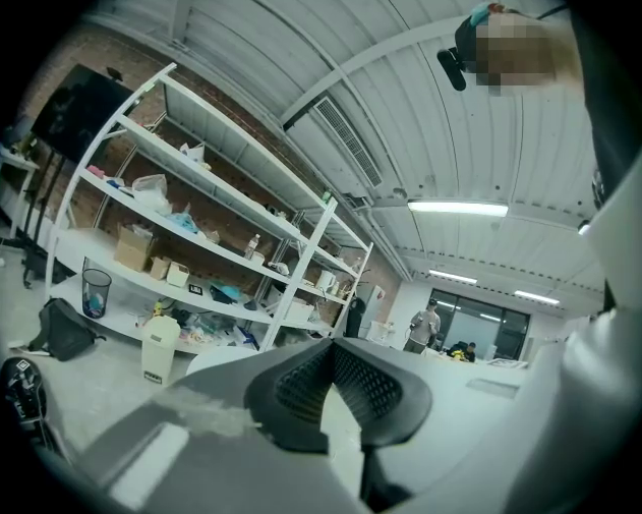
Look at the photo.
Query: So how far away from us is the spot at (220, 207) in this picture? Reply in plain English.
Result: Around 1.44 m.
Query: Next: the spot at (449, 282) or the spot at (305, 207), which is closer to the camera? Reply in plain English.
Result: the spot at (305, 207)
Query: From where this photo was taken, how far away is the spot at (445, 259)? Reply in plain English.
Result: I'd estimate 3.04 m.
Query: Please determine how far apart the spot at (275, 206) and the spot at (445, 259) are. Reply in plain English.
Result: I'd say 3.77 m.
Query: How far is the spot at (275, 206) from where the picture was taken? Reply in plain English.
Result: 1.83 m.
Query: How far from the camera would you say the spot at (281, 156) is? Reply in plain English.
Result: Around 1.76 m.
